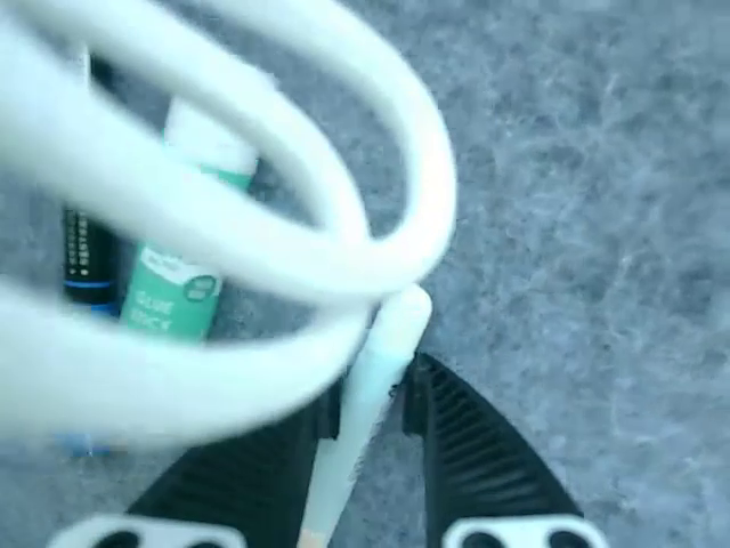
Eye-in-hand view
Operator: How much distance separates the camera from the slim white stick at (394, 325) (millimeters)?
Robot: About 111 millimeters.
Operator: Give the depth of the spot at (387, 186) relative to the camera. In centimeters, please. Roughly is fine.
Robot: About 12 centimeters from the camera.
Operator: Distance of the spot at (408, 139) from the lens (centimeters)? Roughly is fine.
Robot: Estimated at 12 centimeters.
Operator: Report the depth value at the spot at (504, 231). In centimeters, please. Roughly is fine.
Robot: That's 12 centimeters.
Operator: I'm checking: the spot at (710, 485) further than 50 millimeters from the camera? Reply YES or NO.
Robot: YES
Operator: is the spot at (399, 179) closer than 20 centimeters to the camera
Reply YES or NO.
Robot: YES
